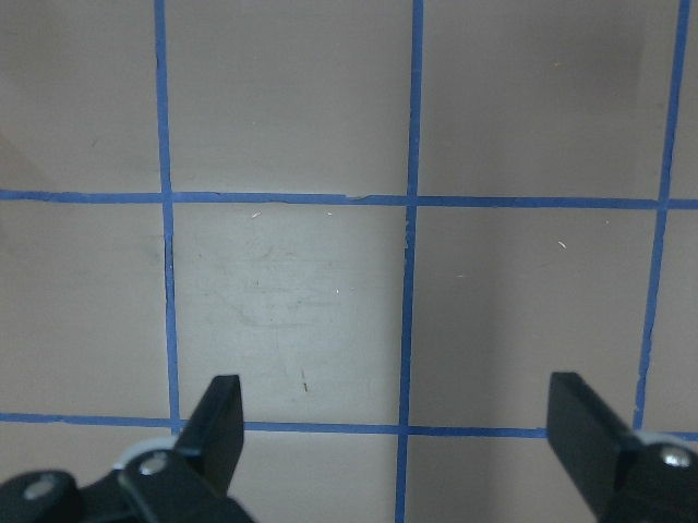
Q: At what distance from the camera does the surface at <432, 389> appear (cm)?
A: 52.5 cm
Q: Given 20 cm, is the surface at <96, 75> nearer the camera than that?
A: No
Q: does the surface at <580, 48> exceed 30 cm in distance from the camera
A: Yes
